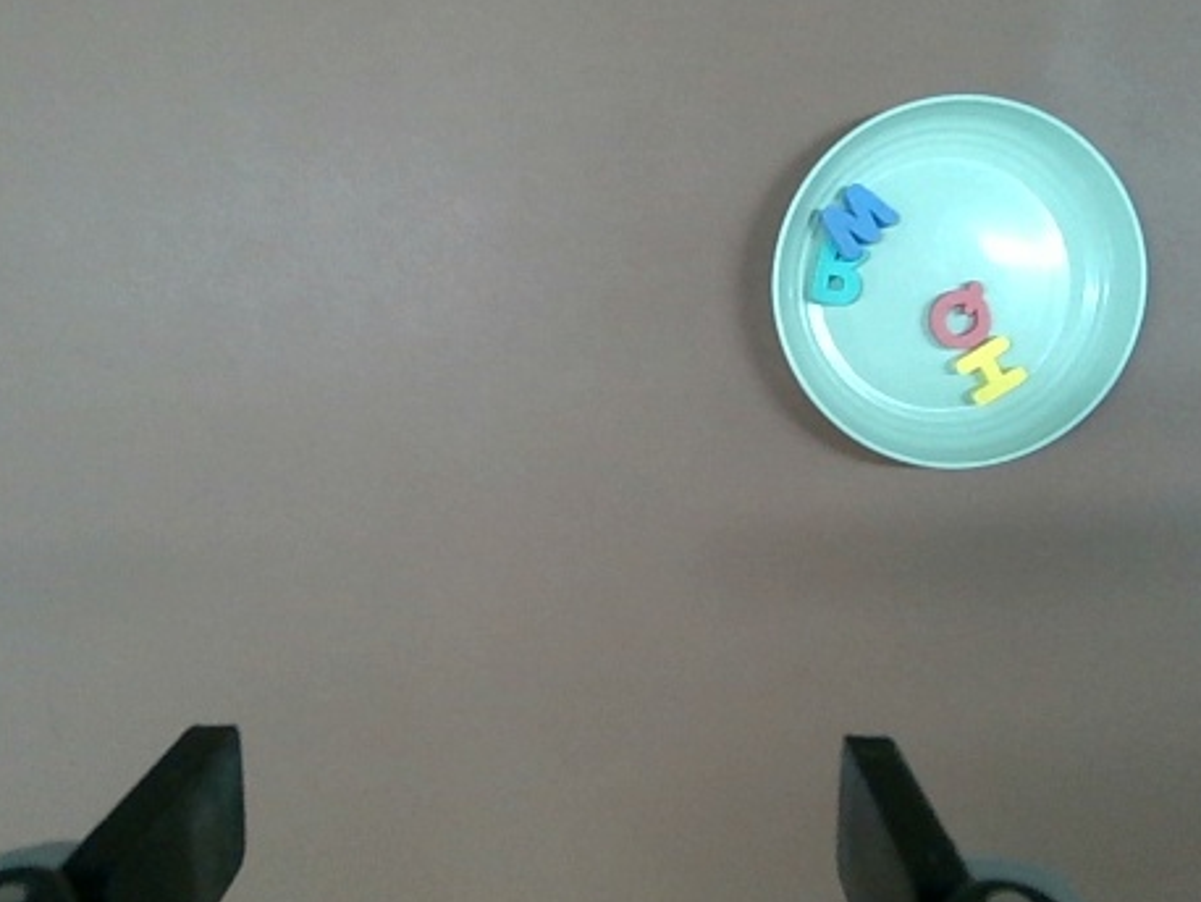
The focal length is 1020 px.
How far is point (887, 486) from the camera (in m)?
0.579
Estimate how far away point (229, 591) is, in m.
0.597
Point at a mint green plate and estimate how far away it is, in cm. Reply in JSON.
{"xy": [1005, 203], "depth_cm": 56.1}
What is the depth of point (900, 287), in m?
0.567
